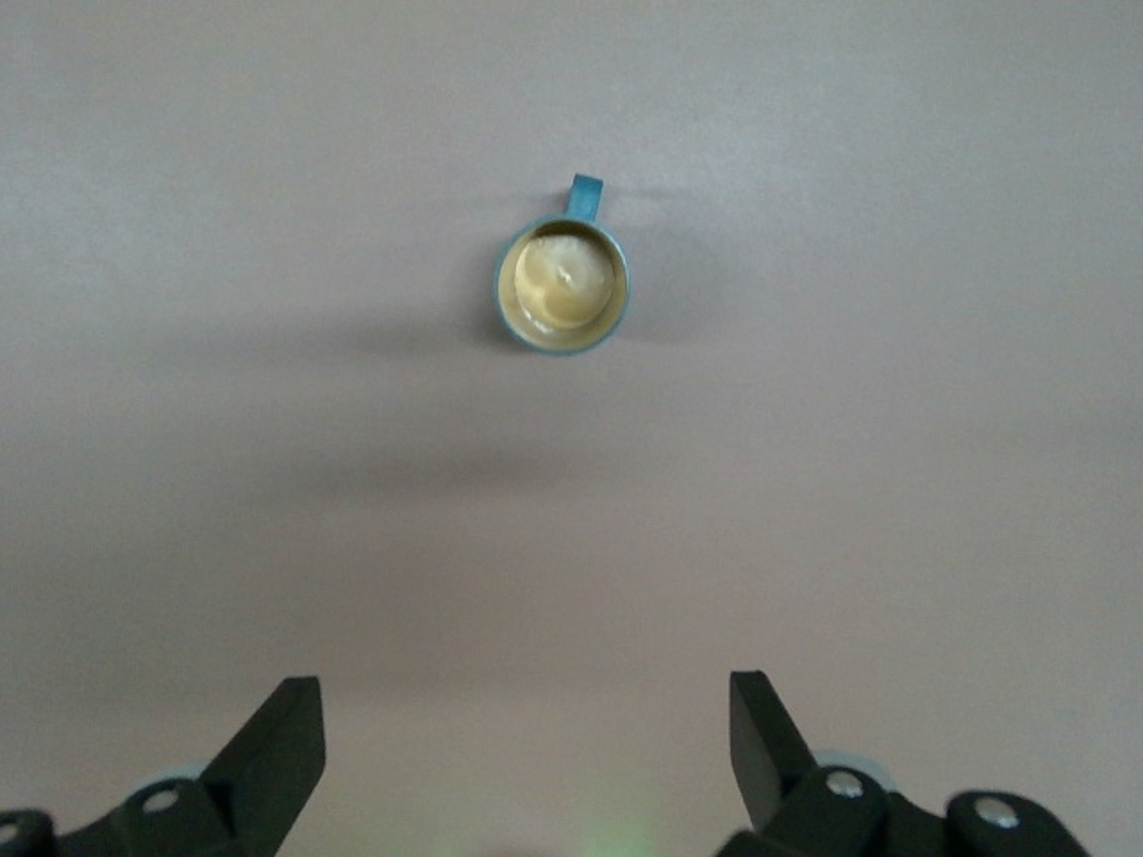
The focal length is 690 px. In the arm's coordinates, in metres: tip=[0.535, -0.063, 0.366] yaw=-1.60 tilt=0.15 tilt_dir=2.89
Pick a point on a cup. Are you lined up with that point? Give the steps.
Cup: at (559, 284)
Going straight down, the gripper lands at: (572, 382)
Gap right in the image: about -0.008 m
Gap up in the image: about 0.073 m
Image right, in the arm's axes = (cos(yaw), sin(yaw)) = (cos(-1.60), sin(-1.60)) = (-0.029, -1.000)
Image up, in the arm's axes = (-sin(yaw), cos(yaw)) = (1.000, -0.029)
Move = gap right * image right + gap up * image up = -0.008 * (-0.029, -1.000) + 0.073 * (1.000, -0.029) = (0.073, 0.006) m
Goal = tip + move = (0.535, -0.063) + (0.073, 0.006) = (0.608, -0.057) m
Distance to move = sqrt(0.073^2 + 0.006^2) = 0.073 m
Lined up (within 0.02 m)? 0.073 >= 0.02, so no
